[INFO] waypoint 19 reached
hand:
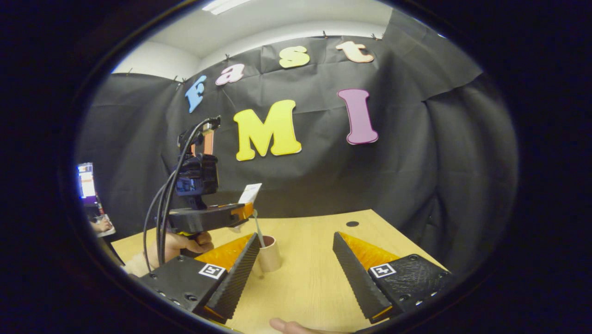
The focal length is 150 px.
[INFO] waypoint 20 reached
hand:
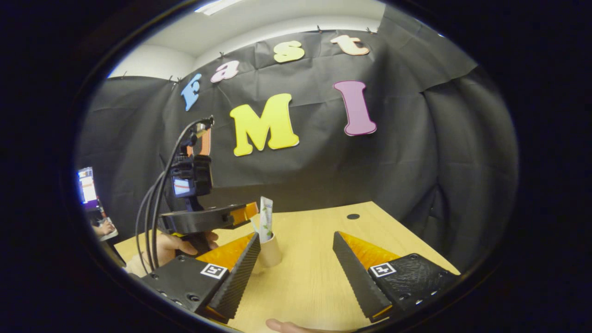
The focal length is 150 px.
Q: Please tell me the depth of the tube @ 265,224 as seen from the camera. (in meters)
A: 0.323 m
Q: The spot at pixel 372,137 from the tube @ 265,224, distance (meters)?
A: 0.578 m
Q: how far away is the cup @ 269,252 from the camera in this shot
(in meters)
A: 0.295 m
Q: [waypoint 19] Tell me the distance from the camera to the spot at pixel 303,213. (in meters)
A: 0.713 m
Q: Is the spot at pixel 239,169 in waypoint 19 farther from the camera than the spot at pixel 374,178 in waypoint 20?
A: Yes
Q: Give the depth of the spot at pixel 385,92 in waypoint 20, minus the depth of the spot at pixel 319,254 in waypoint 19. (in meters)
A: 0.151 m
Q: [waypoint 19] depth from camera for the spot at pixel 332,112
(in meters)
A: 0.621 m
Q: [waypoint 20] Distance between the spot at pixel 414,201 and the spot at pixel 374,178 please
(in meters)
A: 0.279 m
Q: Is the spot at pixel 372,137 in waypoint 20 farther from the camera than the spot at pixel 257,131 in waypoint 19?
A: No
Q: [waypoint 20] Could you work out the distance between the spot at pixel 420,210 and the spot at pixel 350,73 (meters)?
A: 0.890 m
